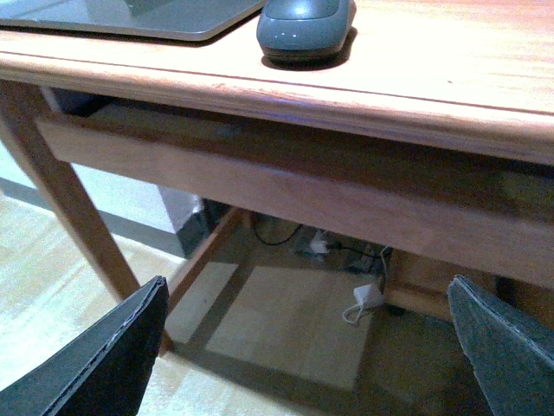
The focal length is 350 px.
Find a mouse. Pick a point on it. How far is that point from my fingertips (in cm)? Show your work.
Where the fingertips would meet: pixel (304, 289), depth ≈ 10.0 cm
Mouse: pixel (300, 30), depth ≈ 21.0 cm
Ahead = object depth − fingertip depth = 21.0 − 10.0 = 11.0 cm
Right of the fingertips ≈ 0.7 cm
Down from the fingertips ≈ -13.4 cm
Distance = √(ahead² + right² + down²) = √(11.0² + 0.7² + (-13.4)²) = 17.4 cm
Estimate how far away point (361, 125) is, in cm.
19.2
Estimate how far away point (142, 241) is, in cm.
108.8
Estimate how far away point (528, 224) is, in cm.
18.9
